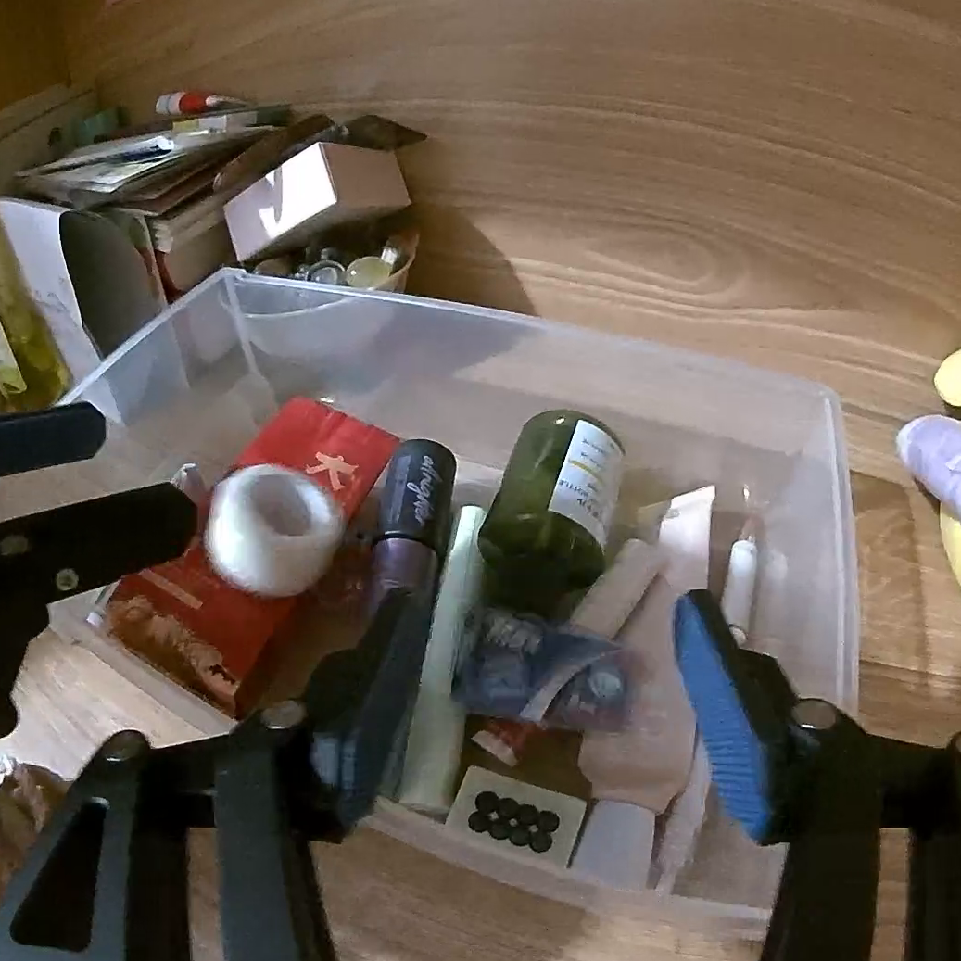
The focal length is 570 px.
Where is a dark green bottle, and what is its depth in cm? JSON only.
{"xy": [547, 527], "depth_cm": 17.2}
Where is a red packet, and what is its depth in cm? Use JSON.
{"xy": [176, 615], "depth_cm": 14.6}
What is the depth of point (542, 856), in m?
0.124
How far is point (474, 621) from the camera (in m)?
0.168
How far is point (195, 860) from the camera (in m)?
0.122
